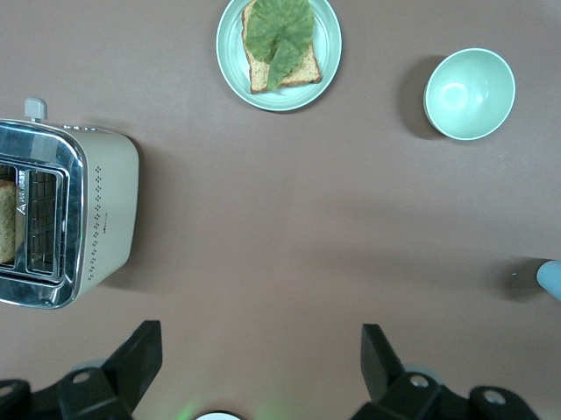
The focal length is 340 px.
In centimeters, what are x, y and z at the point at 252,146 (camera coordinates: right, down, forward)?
(-5.4, -11.7, 59.1)

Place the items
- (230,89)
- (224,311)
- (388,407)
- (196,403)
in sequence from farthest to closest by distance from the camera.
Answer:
(196,403) → (224,311) → (230,89) → (388,407)

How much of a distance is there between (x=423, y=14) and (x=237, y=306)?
1.972 ft

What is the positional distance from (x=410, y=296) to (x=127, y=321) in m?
0.549

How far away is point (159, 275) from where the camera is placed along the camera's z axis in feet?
2.105

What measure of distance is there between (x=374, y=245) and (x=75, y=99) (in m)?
0.584

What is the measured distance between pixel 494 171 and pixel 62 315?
0.851 meters

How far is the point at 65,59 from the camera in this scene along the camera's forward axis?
56.7cm

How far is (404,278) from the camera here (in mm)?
632

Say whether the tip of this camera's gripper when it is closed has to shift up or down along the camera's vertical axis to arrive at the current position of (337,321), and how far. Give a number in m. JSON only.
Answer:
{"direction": "down", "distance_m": 0.145}

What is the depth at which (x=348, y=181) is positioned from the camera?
1.964 feet

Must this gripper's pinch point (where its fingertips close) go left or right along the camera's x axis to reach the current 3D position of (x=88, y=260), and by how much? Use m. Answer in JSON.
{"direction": "left", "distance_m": 0.260}

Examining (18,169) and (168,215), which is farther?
(168,215)

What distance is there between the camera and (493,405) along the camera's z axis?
3.60 inches

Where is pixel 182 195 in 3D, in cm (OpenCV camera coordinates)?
(-18.1, -3.3, 61.1)

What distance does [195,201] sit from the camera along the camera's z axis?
2.009ft

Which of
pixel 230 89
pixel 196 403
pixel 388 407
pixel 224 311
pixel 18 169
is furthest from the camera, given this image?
pixel 196 403

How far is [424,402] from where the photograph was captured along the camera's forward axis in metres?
0.095

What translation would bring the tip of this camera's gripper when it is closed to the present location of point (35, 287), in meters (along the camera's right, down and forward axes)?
(-0.328, 0.038, 0.295)

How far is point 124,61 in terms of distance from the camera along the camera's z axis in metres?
0.566

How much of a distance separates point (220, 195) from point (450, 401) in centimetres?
54.0

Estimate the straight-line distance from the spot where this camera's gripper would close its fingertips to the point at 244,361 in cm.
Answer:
56.5

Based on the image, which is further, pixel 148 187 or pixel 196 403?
pixel 196 403

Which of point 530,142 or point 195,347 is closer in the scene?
point 530,142

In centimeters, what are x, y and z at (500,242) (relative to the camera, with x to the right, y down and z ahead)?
(39.6, 5.3, 61.3)

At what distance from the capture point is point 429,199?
0.601 metres

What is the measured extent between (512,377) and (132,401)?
2.587ft
